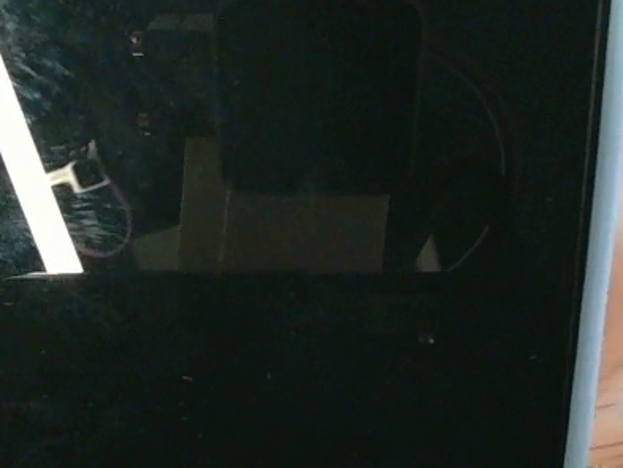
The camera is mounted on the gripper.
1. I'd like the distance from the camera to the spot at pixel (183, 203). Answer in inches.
2.9
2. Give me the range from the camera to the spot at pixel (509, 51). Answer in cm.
7.2
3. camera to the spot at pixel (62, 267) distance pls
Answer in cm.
7.3
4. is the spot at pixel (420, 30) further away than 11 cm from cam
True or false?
false
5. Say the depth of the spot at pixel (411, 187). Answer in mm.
73
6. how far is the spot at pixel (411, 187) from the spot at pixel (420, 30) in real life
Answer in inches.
0.6
